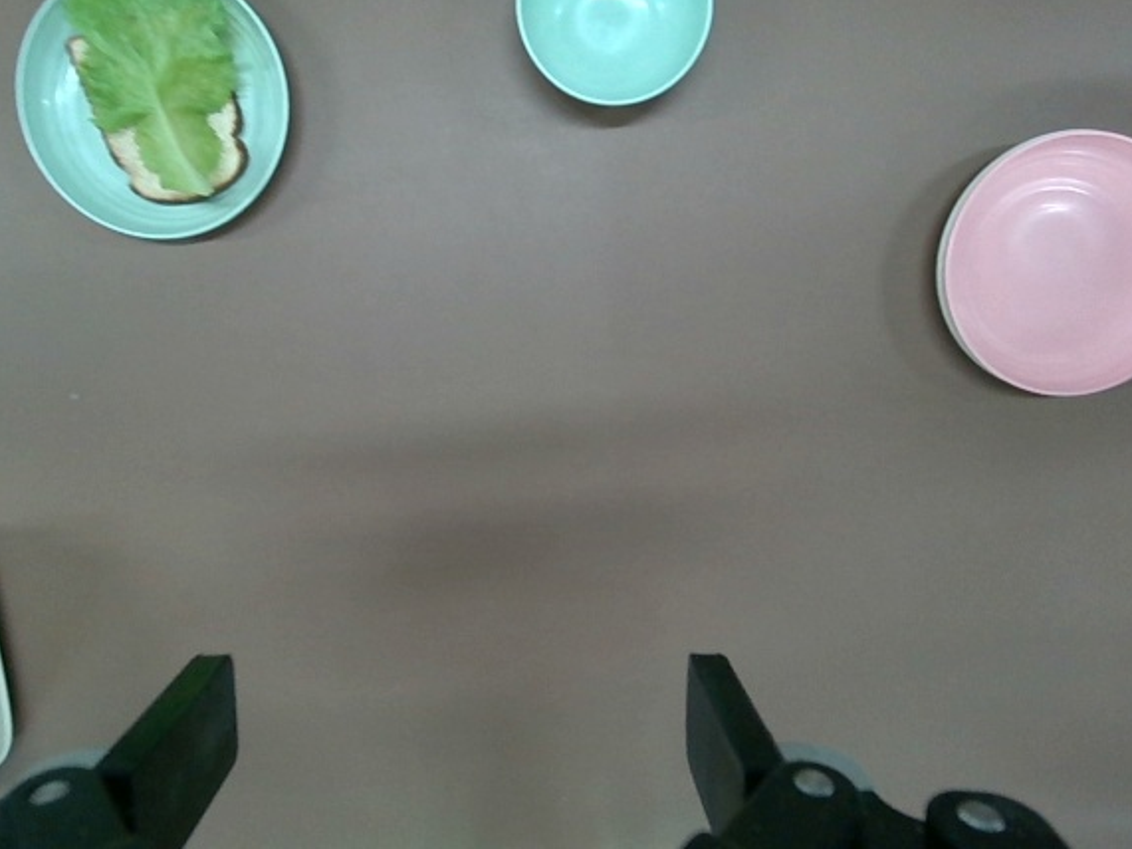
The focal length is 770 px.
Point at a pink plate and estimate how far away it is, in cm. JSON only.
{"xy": [1041, 242], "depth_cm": 59.1}
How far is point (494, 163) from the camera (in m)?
0.59
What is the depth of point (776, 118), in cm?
58.6
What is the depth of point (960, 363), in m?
0.61
